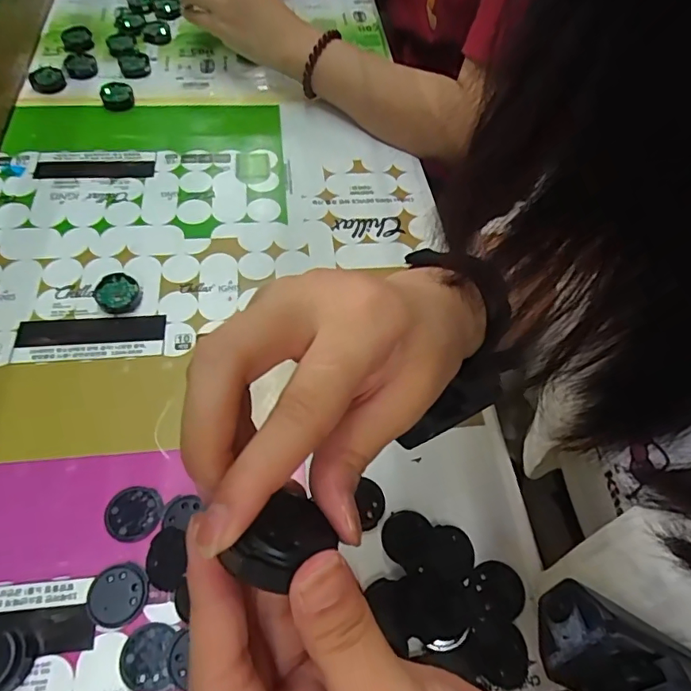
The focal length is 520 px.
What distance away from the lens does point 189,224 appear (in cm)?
41.6

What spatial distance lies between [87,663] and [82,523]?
0.228 feet

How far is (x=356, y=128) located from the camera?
488 millimetres

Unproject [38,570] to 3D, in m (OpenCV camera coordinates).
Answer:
(-0.163, 0.119, 0.276)

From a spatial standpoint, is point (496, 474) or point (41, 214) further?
point (41, 214)

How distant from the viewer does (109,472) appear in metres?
0.304

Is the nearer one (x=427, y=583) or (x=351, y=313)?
(x=351, y=313)

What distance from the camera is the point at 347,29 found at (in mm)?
590

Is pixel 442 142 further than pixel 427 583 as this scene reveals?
Yes

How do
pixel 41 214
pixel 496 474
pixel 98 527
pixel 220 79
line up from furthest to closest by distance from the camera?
pixel 220 79
pixel 41 214
pixel 496 474
pixel 98 527

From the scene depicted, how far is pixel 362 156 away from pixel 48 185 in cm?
26.6

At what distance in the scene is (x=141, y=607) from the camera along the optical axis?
26.9 cm

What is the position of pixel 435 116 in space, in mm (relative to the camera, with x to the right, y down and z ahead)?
(83, -212, 479)

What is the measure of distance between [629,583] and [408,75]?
43.4 cm

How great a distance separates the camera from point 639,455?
21.9cm

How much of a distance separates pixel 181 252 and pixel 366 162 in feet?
0.609

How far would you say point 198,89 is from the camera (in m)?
0.512

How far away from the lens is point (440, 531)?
0.293 m

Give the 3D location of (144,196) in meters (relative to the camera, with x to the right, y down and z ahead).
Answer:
(-0.166, -0.124, 0.428)

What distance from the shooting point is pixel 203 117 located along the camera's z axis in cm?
48.2

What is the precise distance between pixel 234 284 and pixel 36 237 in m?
0.159

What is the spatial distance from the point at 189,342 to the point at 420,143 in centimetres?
28.8

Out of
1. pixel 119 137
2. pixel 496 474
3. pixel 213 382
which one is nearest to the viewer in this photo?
pixel 213 382
